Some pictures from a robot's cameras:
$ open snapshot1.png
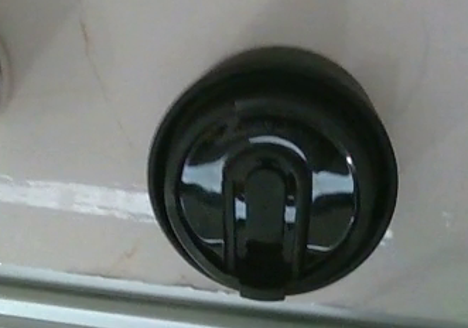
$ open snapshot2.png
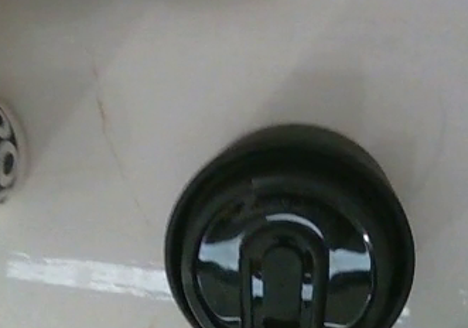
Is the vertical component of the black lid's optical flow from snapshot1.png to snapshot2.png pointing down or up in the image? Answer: down
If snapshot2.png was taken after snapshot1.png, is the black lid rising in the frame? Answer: no
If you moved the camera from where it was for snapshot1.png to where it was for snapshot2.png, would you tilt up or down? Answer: up
